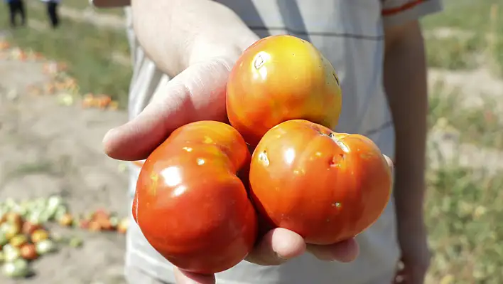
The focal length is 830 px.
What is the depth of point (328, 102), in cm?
51.8
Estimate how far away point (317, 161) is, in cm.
48.0
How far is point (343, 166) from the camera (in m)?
0.476
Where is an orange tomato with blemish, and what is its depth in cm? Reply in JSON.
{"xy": [197, 198], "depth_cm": 46.9}
